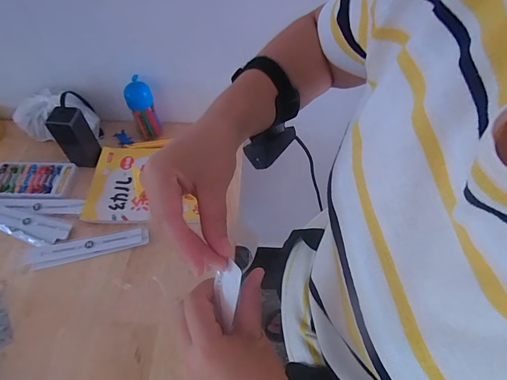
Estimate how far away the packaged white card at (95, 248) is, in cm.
61.9
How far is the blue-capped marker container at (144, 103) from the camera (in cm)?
72.7
